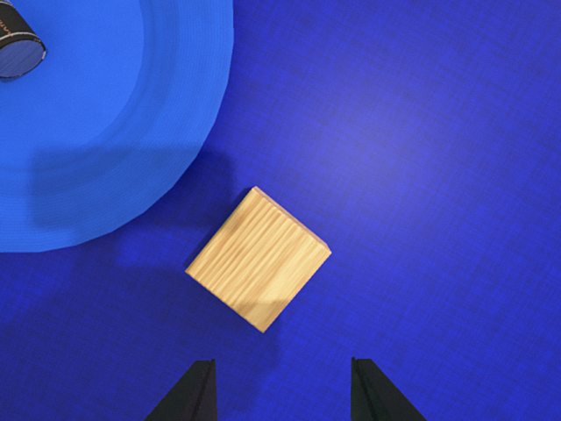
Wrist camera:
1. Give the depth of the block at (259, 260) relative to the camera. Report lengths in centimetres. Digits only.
17
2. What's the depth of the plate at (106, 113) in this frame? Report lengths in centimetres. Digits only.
19
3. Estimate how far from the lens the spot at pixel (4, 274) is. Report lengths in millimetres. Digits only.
199
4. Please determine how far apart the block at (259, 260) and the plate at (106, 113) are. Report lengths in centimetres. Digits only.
10
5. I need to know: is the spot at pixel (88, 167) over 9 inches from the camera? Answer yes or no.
No
